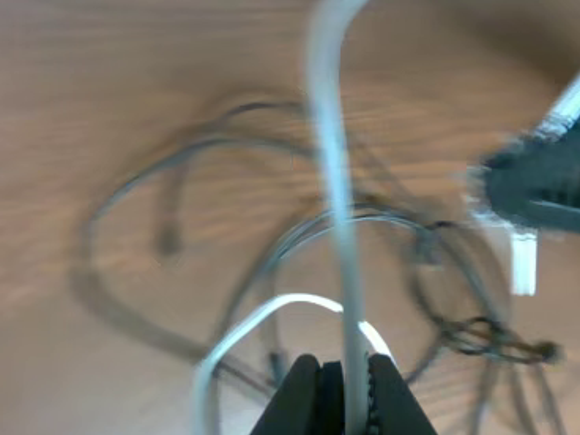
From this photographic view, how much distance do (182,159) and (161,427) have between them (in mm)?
203

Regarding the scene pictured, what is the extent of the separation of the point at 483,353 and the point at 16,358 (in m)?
0.358

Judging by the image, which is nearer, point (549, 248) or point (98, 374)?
point (98, 374)

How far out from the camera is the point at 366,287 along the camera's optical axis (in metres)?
0.423

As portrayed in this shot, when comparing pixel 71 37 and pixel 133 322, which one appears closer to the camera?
pixel 133 322

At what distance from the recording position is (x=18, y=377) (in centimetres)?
38.0

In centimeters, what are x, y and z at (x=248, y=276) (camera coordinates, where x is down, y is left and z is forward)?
(4.6, 3.2, 41.3)

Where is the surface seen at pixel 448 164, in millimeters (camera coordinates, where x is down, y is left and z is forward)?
(-48, -145, 456)

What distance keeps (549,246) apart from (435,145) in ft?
0.466

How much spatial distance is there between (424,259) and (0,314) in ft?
1.068

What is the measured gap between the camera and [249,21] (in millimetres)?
457

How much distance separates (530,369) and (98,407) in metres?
0.347

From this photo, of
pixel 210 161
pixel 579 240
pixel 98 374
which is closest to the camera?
pixel 98 374

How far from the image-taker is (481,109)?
0.472 metres

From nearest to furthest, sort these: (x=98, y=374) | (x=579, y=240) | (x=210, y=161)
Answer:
(x=98, y=374) → (x=210, y=161) → (x=579, y=240)

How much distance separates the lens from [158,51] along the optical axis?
1.444ft

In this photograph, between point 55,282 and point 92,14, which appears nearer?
point 55,282

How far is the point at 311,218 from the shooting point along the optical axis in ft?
1.408

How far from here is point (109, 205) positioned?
41.1cm

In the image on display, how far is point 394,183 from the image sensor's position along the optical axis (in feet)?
1.461

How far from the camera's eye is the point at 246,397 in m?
0.396

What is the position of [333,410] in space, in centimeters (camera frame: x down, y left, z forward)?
(2.9, -0.7, 7.8)

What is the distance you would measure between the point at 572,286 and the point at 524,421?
0.427 feet
